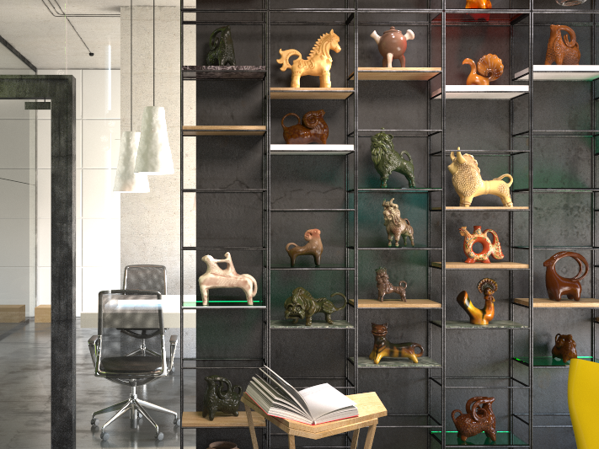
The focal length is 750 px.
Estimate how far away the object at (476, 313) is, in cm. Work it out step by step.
Edge pixels: (484, 278), (484, 324)
True span ≈ 27.2 cm
Span in pixels = 324 - 278 = 46 px
Distance = focal length · true span / span in pixels = 750 · 27.2 / 46 = 443.5 cm
